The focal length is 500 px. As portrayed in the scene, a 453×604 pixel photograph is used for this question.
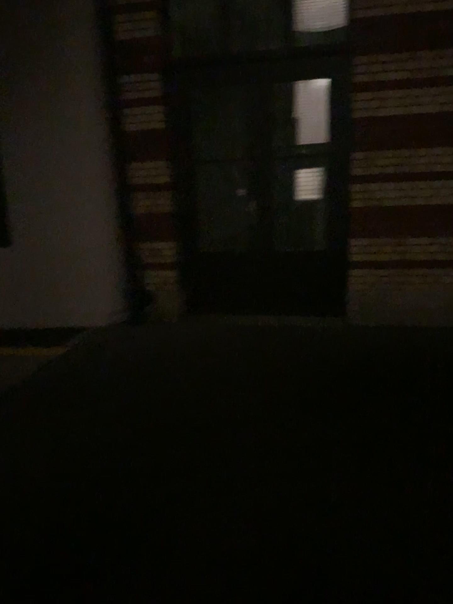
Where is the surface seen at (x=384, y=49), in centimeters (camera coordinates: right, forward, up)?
(134, 426, 207)

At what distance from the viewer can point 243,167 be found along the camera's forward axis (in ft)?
16.3

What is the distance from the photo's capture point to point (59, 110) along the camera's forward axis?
472cm

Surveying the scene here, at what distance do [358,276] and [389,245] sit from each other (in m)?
0.39

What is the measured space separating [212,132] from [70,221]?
1.64 metres

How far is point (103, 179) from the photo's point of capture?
16.1ft

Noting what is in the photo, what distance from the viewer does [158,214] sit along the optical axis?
4.99m

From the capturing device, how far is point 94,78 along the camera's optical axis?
4660 mm

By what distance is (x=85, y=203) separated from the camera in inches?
194

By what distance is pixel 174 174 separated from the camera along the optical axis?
4965 mm

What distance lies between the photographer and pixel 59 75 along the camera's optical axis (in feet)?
15.3

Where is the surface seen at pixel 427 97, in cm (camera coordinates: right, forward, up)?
(169, 422, 166)

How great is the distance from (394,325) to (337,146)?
1744mm

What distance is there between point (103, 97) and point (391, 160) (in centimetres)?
269

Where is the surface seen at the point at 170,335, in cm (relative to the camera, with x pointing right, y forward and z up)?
(-52, 470, -37)

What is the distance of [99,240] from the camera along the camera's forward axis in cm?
500
